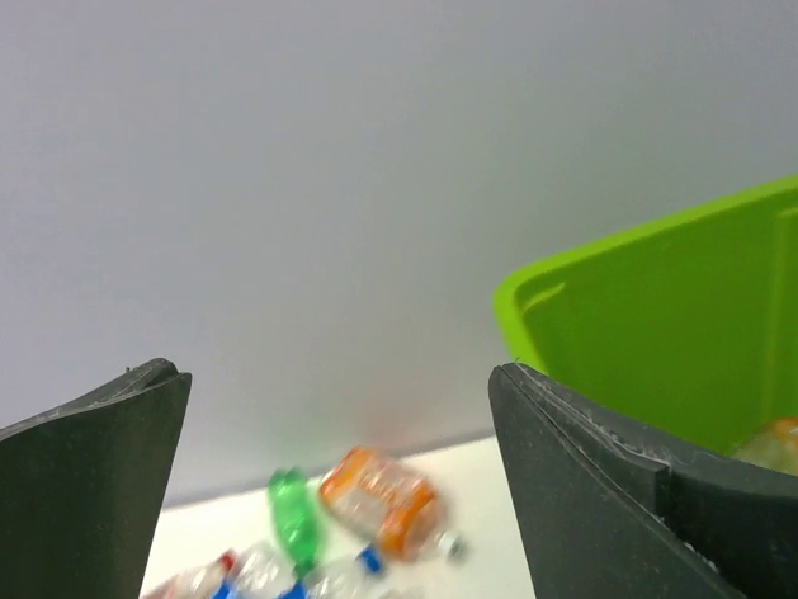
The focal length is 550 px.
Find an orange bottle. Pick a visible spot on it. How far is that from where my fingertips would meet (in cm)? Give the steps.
Where the fingertips would meet: pixel (336, 371), depth ≈ 14.9 cm
Orange bottle: pixel (376, 494), depth ≈ 72.2 cm
Ahead = object depth - fingertip depth = 72.2 - 14.9 = 57.3 cm
Right of the fingertips ≈ 4.1 cm
Down from the fingertips ≈ 23.1 cm
Straight-line distance = √(ahead² + right² + down²) = √(57.3² + 4.1² + 23.1²) = 61.9 cm
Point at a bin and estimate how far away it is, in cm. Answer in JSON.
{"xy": [708, 320], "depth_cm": 50.4}
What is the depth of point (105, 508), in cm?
10.1
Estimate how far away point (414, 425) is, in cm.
79.7
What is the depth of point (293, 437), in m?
0.815
